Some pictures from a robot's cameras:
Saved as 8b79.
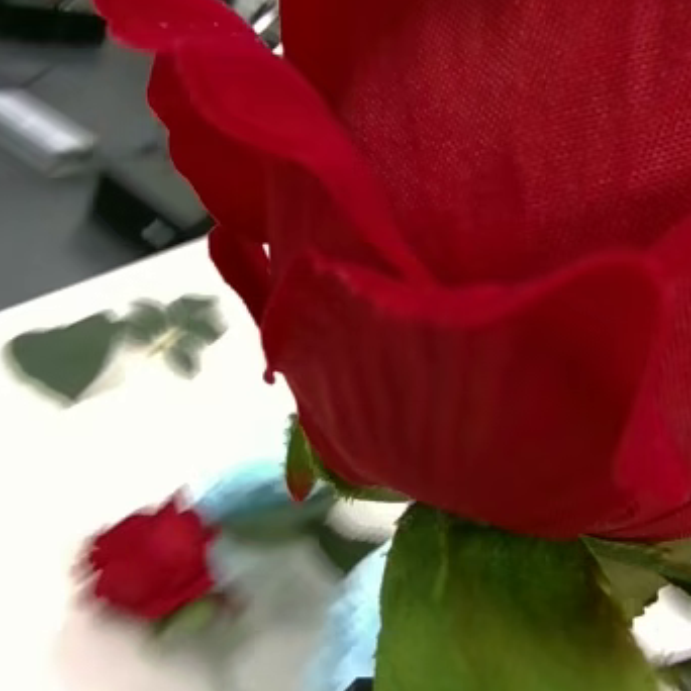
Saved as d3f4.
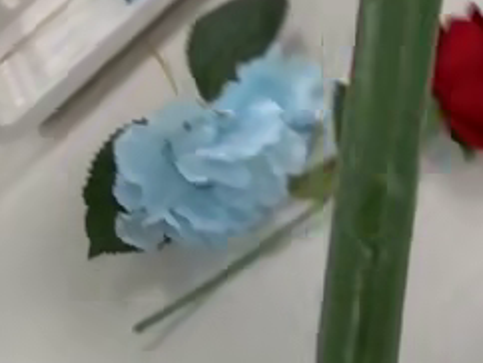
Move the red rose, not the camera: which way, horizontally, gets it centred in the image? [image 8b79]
right
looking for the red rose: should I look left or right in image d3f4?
right
